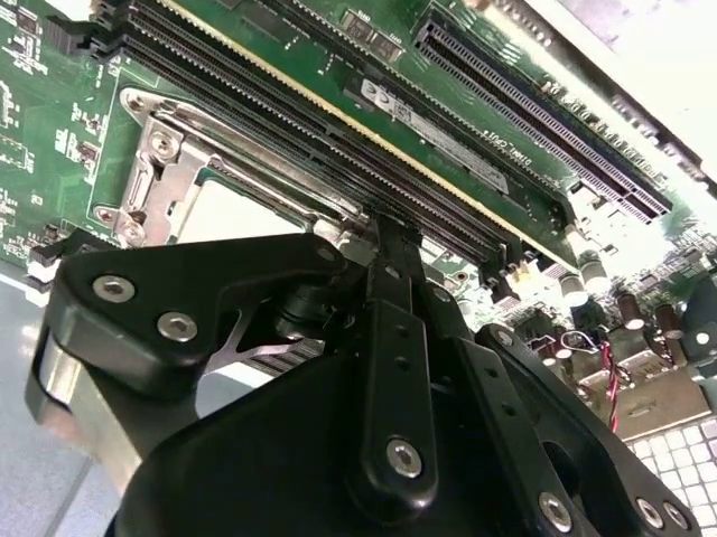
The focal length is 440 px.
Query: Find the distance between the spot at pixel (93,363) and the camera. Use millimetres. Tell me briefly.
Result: Looks like 70 mm.
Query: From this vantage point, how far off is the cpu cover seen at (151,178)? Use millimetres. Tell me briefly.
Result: 150 mm, roughly.
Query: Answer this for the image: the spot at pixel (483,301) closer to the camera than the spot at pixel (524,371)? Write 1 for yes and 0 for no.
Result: 0
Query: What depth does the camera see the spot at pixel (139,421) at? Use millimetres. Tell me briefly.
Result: It's about 66 mm away.
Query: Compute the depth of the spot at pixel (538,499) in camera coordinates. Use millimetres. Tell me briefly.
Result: Maybe 65 mm.
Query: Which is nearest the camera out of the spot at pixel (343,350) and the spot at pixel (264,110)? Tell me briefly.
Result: The closer one is the spot at pixel (343,350).
